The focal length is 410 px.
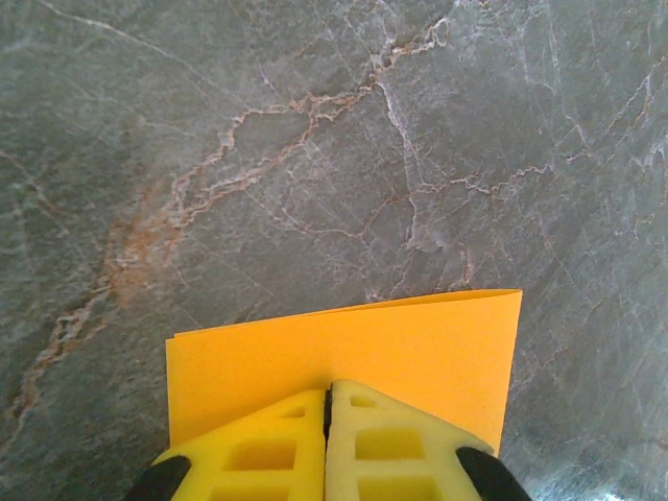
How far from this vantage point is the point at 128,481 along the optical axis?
0.236ft

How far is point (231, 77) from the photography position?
73 mm

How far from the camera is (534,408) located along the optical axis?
0.477 ft

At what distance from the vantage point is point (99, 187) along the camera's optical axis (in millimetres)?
64

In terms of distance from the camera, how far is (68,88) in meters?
0.060

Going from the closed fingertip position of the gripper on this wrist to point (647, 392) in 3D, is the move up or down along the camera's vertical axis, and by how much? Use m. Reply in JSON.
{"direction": "down", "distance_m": 0.037}

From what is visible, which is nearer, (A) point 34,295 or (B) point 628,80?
(A) point 34,295

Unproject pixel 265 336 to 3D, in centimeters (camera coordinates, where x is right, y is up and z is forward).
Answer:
(-1.3, -1.7, 8.2)

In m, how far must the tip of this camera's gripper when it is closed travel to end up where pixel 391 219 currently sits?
0.045

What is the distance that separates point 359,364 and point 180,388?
0.131 ft

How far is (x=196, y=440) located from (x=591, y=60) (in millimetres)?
163

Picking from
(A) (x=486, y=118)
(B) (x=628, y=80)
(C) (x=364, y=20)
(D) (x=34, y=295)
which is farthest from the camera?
(B) (x=628, y=80)

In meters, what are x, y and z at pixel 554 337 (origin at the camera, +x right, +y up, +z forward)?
(0.082, -0.031, 0.148)

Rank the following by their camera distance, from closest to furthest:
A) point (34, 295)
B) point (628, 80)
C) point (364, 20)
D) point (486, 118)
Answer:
point (34, 295) → point (364, 20) → point (486, 118) → point (628, 80)

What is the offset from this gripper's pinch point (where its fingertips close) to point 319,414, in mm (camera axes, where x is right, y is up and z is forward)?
(-3, 5, -19)

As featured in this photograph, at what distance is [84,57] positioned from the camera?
6.1 cm

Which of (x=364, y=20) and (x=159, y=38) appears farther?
(x=364, y=20)

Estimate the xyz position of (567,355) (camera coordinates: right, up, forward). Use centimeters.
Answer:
(9.0, -3.9, 15.4)

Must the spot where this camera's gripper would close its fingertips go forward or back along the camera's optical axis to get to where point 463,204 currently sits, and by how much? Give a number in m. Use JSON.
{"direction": "forward", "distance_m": 0.018}

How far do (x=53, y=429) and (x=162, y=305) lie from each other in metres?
0.025

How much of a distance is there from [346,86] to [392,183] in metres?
0.024

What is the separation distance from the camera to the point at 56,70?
59 millimetres

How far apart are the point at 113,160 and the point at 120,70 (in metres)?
0.014

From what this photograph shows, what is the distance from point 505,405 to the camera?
0.130 m

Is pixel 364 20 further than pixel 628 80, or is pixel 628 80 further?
pixel 628 80

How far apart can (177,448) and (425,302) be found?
0.215 feet

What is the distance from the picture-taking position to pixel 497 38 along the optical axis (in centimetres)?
11.1
